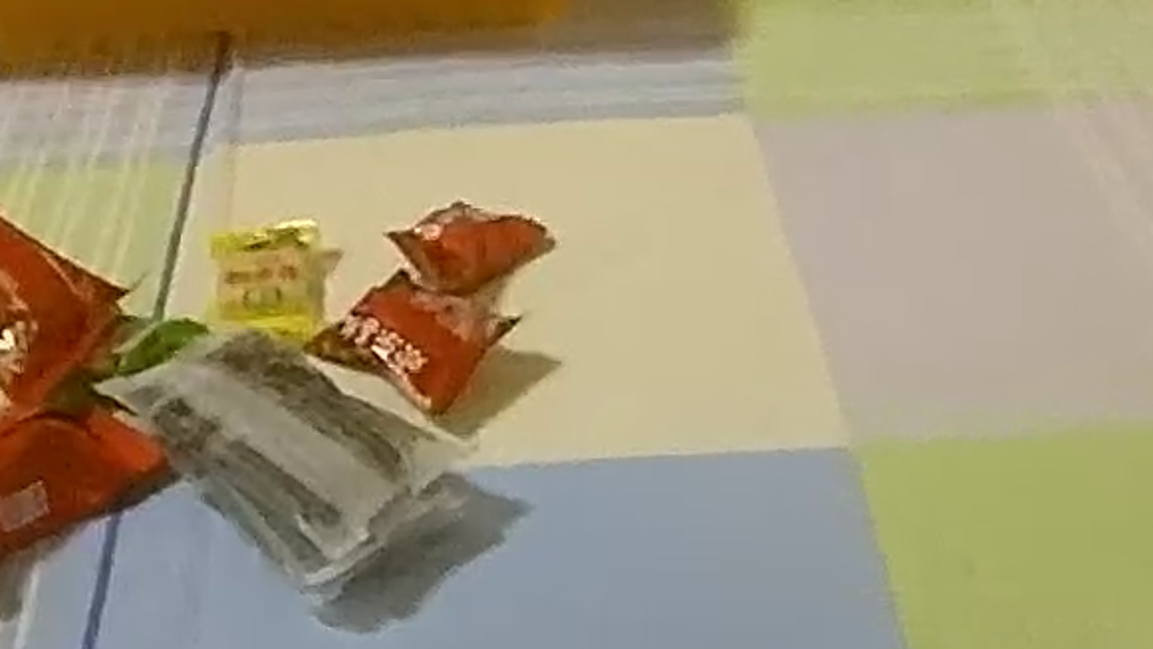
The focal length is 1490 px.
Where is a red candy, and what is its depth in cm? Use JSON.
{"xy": [455, 245], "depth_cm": 38.5}
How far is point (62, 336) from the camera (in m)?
0.37
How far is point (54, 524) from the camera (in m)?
0.34
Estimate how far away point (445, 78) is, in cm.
48.1
